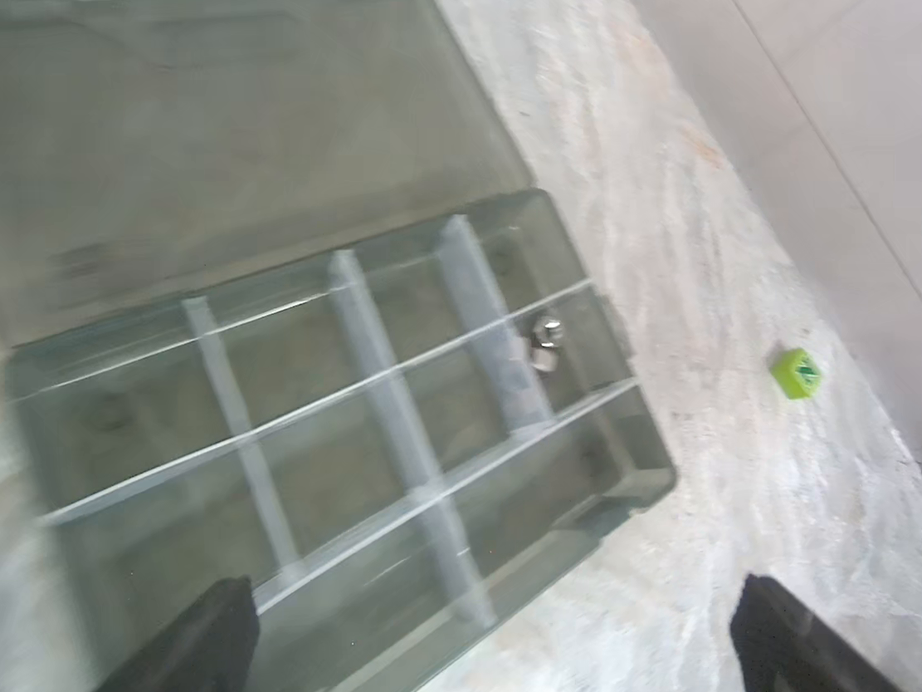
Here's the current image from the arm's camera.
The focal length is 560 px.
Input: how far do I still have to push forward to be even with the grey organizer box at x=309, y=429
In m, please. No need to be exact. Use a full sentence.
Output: Measured along the approach axis, the fingertips are short of the grey organizer box at x=309, y=429 by 0.18 m.
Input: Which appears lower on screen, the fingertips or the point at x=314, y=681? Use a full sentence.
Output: The point at x=314, y=681 is lower in the picture.
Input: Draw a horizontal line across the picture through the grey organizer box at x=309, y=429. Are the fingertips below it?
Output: Yes.
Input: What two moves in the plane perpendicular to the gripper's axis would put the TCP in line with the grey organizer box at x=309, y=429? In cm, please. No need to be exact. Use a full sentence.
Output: To line the gripper up with the grey organizer box at x=309, y=429 in its own frame, it should move 10 cm to the left and 12 cm down.
